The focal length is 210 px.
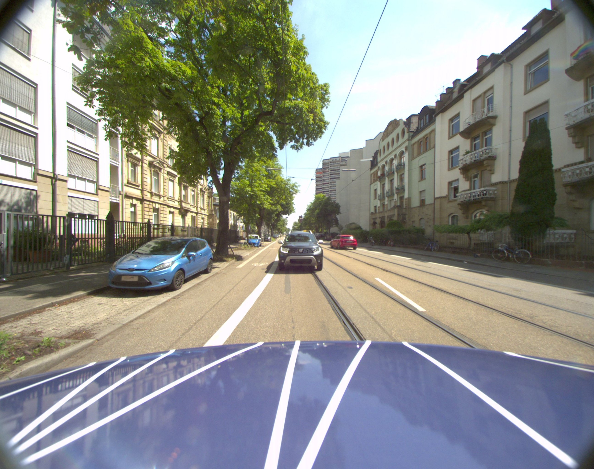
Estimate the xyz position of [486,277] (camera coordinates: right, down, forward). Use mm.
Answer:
(7499, 1623, 8309)

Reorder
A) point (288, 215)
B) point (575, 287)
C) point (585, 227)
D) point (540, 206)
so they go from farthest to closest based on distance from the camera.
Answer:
point (288, 215), point (585, 227), point (540, 206), point (575, 287)

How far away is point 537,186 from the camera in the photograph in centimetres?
1060

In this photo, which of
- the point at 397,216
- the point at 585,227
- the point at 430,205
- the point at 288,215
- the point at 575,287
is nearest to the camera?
the point at 575,287

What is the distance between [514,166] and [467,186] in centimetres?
392

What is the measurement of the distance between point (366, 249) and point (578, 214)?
13744 millimetres

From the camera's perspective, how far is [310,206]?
238ft

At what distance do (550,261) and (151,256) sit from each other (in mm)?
16567

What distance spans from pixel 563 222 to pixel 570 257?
3.95 m

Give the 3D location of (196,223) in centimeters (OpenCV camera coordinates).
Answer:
(-1570, -206, 3227)

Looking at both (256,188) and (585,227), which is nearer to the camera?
(585,227)

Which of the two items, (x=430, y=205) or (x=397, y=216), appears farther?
(x=397, y=216)

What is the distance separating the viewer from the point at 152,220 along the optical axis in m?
21.2

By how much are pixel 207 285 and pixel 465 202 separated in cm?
2415

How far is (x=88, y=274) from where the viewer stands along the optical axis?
7.78m

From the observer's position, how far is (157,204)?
22.1m

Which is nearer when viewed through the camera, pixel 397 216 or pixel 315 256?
pixel 315 256

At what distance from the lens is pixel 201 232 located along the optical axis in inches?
775

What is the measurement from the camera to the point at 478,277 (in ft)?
26.8

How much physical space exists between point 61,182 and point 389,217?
1367 inches

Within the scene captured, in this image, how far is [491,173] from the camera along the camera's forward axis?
1793cm

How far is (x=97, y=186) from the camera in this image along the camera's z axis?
15341mm

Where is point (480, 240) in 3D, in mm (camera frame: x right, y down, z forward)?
(14678, 288, 16749)
